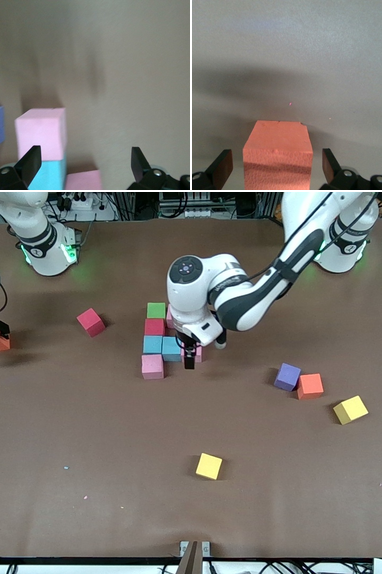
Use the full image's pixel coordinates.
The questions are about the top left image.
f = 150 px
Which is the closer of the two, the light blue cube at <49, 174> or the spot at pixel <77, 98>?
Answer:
The light blue cube at <49, 174>.
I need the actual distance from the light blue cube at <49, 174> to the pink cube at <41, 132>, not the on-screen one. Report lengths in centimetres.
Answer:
6.2 centimetres.
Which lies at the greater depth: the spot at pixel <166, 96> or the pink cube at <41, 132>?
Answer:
The spot at pixel <166, 96>.
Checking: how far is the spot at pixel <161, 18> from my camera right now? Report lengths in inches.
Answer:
10.2 inches.
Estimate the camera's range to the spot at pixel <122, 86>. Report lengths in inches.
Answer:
10.5 inches.
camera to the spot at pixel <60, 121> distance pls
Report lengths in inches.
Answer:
8.4 inches.
